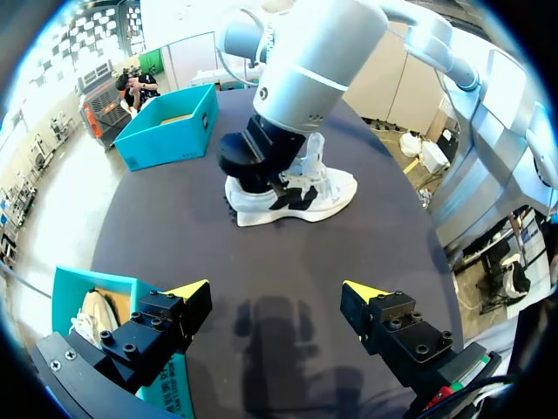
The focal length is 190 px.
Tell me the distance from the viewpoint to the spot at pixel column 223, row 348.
24.6 cm.
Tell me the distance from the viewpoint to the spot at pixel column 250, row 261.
34.2 cm.
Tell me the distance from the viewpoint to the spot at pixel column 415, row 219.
40.0 cm.
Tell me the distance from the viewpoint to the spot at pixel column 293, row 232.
37.8 cm.
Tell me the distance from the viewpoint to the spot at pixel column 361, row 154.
54.2 cm.
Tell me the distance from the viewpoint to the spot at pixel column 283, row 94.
16.3 cm.
